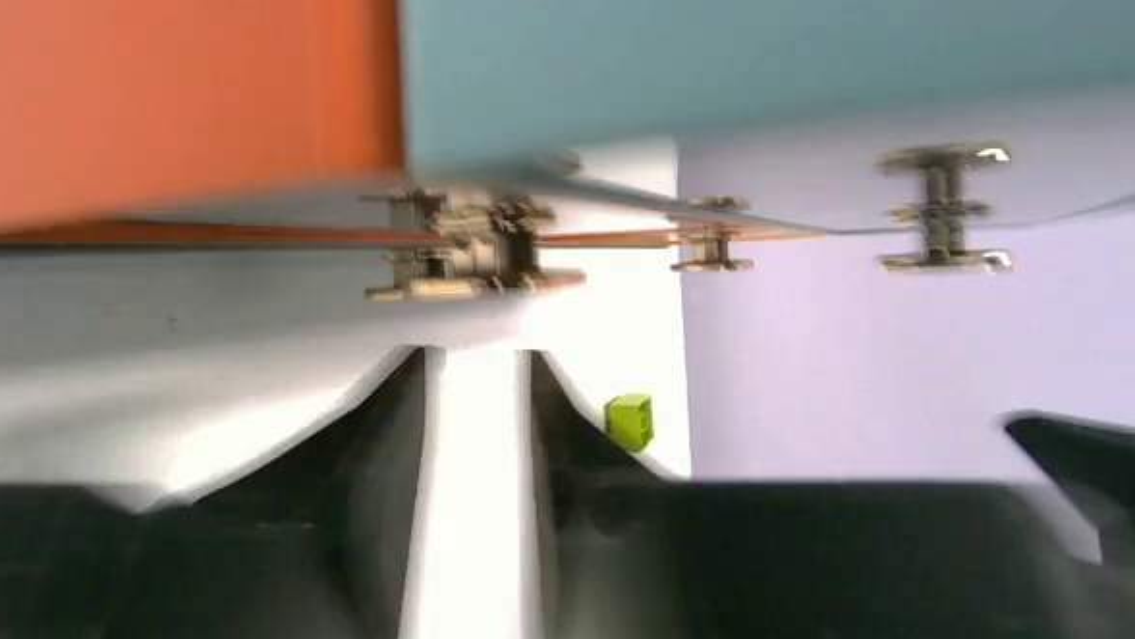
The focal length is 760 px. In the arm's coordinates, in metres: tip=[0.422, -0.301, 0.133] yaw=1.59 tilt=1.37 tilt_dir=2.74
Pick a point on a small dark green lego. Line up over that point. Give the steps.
Small dark green lego: pixel (626, 416)
Spot straight below the gripper: (103, 384)
Gap right in the picture ≈ 0.360 m
Gap up in the picture ≈ 0.005 m, after correcting for the viewing angle (in raw pixels, the point is below the landing spot)
Picture right, in the arm's axes = (cos(yaw), sin(yaw)) = (cos(1.59), sin(1.59)) = (-0.019, 1.000)
Picture up, in the arm's axes = (-sin(yaw), cos(yaw)) = (-1.000, -0.019)
Move = gap right × picture right + gap up × picture up = 0.360 × (-0.019, 1.000) + 0.005 × (-1.000, -0.019) = (-0.012, 0.360) m
Goal = tip + move = (0.422, -0.301) + (-0.012, 0.360) = (0.410, 0.059) m
Length of the move = √((-0.012)² + 0.360²) = 0.360 m
Lined up before the move (within 0.02 m)? 0.360 ≥ 0.02, so no
